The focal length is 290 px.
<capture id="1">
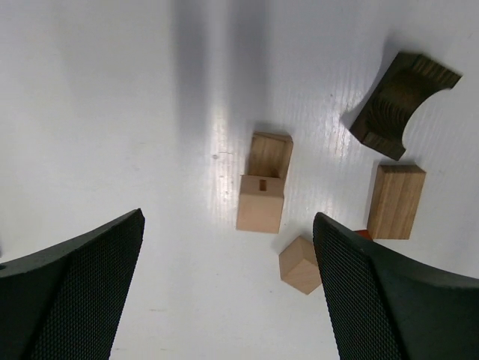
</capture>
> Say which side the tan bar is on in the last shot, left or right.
right
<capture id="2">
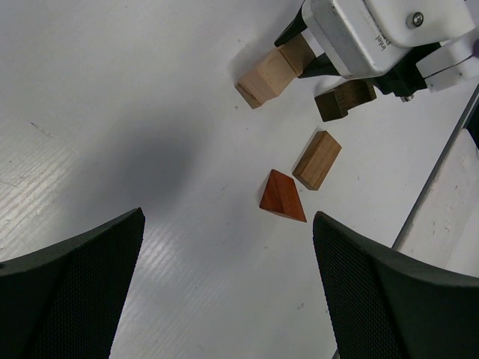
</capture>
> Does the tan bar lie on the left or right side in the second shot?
right
